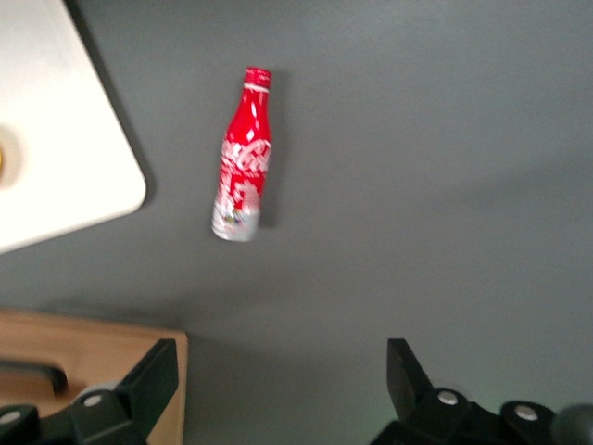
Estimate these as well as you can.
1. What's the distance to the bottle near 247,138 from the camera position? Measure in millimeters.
About 365mm from the camera.
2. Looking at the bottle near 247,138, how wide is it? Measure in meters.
I'd estimate 0.050m.
